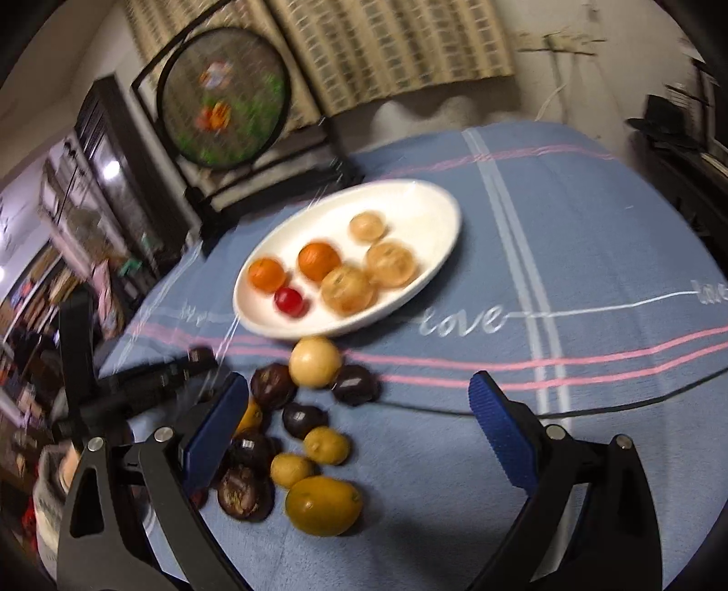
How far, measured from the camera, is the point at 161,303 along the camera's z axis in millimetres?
450

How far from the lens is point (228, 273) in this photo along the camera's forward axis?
409 millimetres

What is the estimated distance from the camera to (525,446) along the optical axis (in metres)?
0.062

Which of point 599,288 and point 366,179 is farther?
point 366,179

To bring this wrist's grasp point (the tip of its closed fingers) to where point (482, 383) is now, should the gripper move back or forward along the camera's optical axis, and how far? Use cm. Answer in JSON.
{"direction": "back", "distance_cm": 3.2}

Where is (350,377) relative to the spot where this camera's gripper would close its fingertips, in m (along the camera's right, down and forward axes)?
(-0.008, 0.016, 0.050)

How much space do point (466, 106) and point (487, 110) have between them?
82mm

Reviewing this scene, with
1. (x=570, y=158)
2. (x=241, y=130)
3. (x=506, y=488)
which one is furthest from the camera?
(x=241, y=130)

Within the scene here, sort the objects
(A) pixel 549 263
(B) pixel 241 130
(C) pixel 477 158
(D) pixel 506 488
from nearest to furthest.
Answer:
(D) pixel 506 488 → (A) pixel 549 263 → (C) pixel 477 158 → (B) pixel 241 130

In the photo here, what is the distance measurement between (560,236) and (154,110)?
72.5 cm

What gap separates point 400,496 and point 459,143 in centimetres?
50.1

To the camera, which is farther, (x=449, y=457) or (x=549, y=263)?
(x=549, y=263)

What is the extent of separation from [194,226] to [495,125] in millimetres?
1697

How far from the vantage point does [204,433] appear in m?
0.070

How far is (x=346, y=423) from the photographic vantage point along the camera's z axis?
17.6 centimetres

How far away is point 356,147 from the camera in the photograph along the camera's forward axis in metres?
1.021

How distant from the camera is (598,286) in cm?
15.3

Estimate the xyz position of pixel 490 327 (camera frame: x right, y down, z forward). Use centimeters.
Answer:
(9.1, 2.1, 18.1)

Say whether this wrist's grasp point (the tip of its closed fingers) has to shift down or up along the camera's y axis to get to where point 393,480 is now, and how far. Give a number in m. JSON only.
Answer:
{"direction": "down", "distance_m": 0.069}

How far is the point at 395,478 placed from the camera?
13.6 cm

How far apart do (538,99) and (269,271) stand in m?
1.067

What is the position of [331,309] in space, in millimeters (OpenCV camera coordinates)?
(-25, 11, 230)

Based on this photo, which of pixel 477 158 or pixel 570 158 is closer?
pixel 570 158

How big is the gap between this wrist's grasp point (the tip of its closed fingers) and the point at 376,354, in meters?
0.080

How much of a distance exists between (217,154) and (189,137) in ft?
0.256

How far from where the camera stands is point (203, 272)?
0.467 meters

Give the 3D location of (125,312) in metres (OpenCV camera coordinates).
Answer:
(-1.714, 0.111, 1.502)
